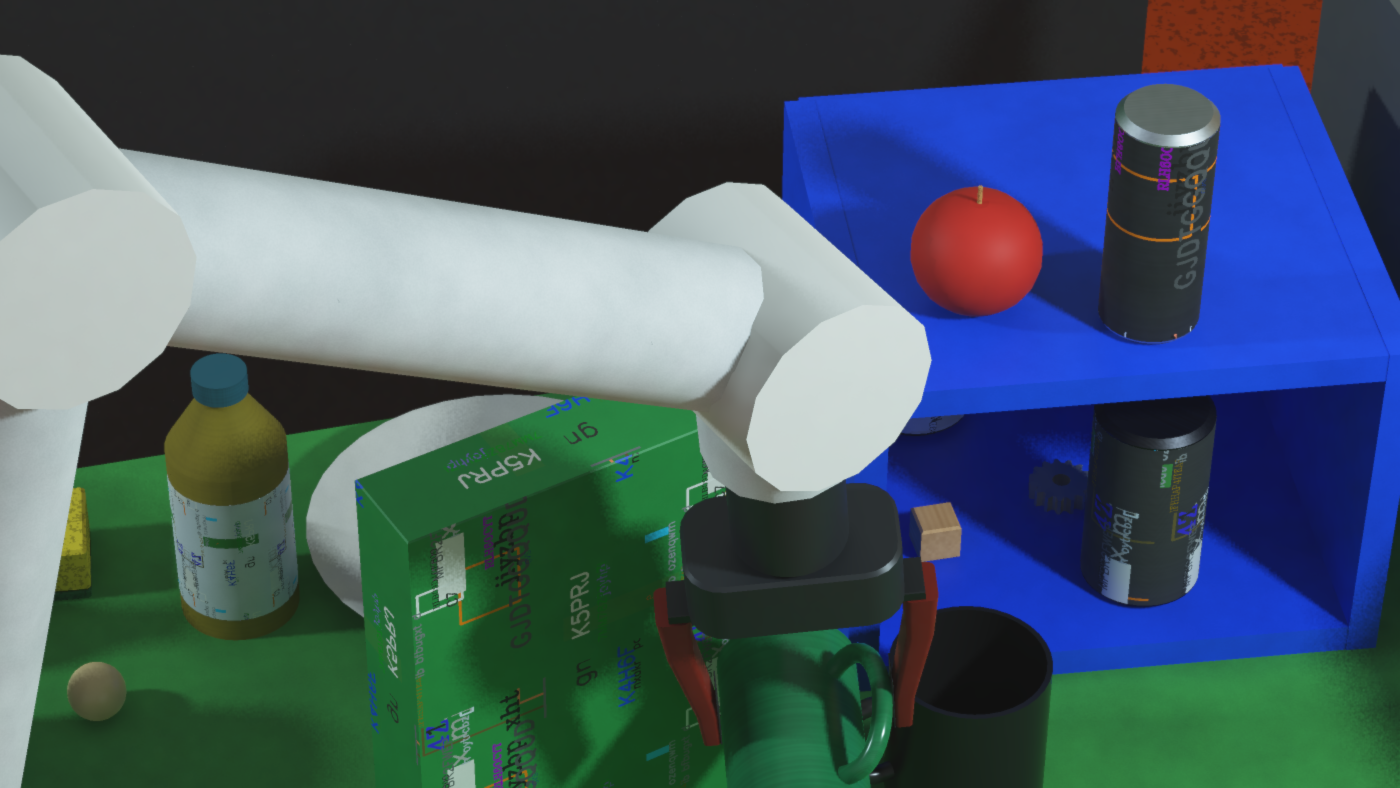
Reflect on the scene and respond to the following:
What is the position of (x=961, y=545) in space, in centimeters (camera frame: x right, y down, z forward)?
(14.8, 8.6, 217.9)

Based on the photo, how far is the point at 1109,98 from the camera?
2185 mm

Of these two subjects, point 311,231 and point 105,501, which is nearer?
point 311,231

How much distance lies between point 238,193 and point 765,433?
27.5cm

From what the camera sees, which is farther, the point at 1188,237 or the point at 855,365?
the point at 1188,237

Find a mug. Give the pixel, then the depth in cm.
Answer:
(801, 711), 189.1 cm

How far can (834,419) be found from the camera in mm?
1658

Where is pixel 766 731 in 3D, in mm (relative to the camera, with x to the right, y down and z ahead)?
(32, 165, 1887)

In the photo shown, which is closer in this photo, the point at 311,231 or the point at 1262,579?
the point at 311,231

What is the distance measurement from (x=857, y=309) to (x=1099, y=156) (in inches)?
21.51

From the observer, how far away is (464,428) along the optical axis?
2.26 m

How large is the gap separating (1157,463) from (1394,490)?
12.8 centimetres

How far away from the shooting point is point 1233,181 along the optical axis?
212.4 centimetres

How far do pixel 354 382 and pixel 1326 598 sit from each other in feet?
2.66

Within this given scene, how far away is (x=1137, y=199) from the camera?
1.95 meters

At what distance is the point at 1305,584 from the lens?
2.15 meters

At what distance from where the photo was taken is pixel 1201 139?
1.93m

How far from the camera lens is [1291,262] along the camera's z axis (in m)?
2.07
